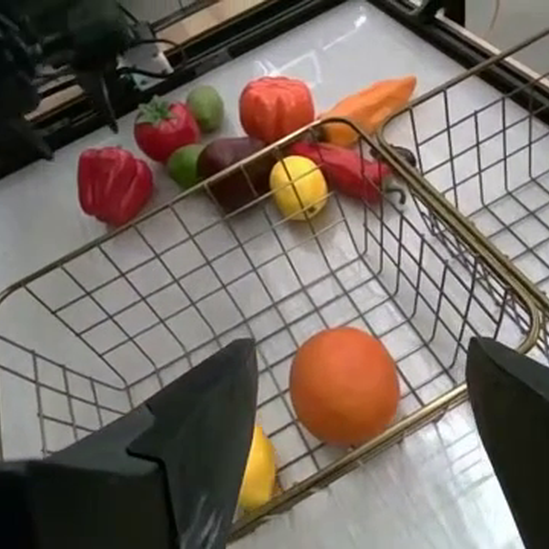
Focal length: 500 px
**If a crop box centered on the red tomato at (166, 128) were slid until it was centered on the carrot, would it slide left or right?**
Right

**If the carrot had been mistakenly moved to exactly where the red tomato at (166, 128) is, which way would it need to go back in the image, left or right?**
Right

